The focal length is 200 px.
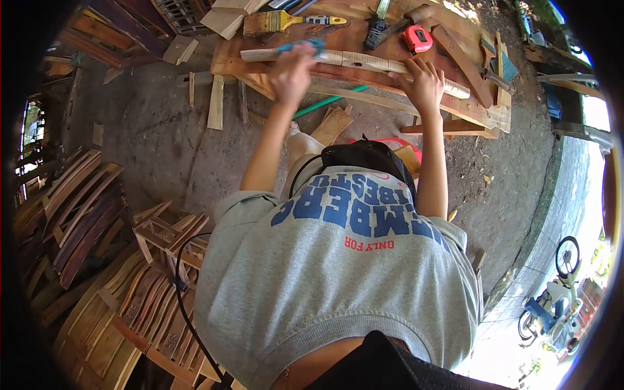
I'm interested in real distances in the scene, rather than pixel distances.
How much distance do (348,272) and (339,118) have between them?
3.762ft

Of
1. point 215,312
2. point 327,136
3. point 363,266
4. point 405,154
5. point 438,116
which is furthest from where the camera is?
point 327,136

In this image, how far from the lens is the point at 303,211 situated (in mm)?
219

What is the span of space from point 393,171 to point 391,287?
263 mm

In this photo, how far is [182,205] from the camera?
1.43 m

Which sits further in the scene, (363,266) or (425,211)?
(425,211)

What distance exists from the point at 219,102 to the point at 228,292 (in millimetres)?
1390

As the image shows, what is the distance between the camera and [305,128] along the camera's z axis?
1.24 meters

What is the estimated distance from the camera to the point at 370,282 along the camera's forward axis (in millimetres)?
184

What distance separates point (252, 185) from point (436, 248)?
31.4 cm

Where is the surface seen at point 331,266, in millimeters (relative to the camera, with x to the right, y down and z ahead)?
(16, 68, 190)

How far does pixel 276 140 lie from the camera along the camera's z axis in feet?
1.21

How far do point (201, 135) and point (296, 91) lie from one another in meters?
1.27

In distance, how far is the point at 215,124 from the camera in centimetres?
122.7

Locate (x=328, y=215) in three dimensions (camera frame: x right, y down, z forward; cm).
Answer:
(1.5, 1.9, 22.0)

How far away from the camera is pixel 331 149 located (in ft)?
1.36

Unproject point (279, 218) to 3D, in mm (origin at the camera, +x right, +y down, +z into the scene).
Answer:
(-41, 24, 226)

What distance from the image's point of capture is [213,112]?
1187mm

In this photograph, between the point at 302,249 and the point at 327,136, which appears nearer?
the point at 302,249

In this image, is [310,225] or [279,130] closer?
[310,225]

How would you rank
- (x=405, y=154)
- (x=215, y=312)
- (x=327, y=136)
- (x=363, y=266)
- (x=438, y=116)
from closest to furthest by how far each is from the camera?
(x=215, y=312) < (x=363, y=266) < (x=438, y=116) < (x=405, y=154) < (x=327, y=136)

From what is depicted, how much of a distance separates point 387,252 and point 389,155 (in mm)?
254

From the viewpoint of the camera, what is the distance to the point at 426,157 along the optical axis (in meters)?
0.34
